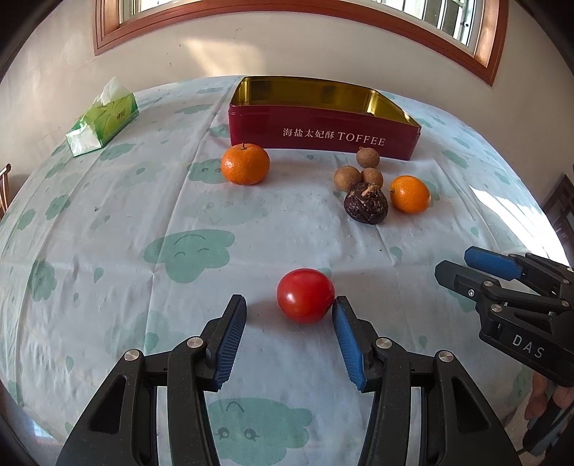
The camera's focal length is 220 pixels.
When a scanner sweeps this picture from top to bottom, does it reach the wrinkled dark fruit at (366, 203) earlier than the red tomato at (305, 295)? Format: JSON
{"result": "yes"}
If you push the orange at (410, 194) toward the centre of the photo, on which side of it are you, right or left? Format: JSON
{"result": "right"}
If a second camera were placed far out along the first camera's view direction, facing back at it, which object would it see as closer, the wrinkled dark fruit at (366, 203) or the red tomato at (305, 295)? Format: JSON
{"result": "the wrinkled dark fruit"}
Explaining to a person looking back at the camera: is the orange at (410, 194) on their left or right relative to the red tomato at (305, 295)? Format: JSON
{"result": "left"}
